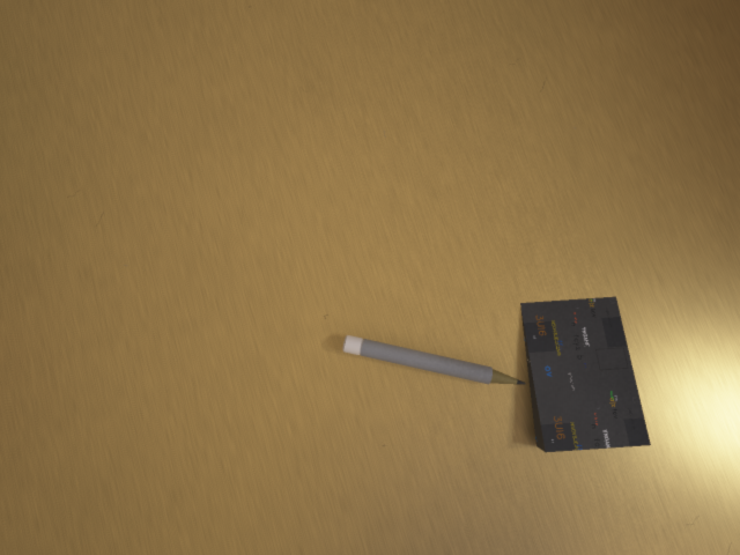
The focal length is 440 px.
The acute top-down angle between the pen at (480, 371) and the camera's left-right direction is 12°.
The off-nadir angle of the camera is 8°.
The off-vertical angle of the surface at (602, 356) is 81°.
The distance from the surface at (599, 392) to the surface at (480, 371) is 2.7in.
